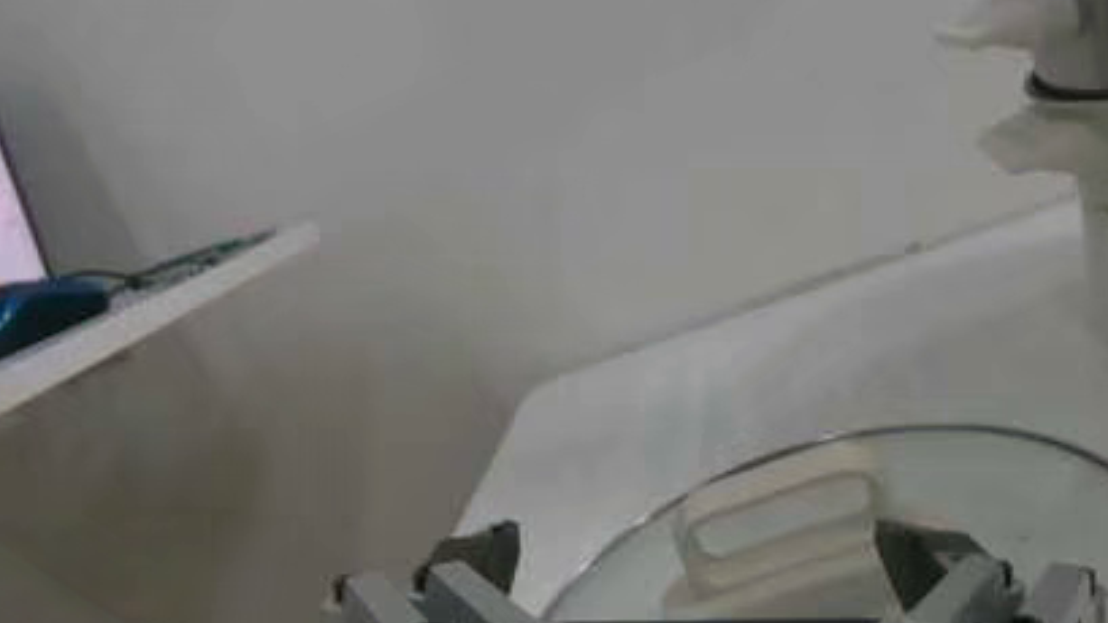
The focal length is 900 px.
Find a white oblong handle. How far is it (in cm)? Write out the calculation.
Pixel: (1019, 17)
Edges: (947, 44), (1078, 0)
Span in the image = sqrt((1078 - 947)**2 + (44 - 0)**2) = 138 px
Physical span ~ 5.6 cm
Distance from the camera = focal length * physical span / span in the image = 900 * 5.6 / 138 = 36.5 cm
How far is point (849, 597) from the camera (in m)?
0.36
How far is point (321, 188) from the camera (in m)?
0.79
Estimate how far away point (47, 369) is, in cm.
42.5
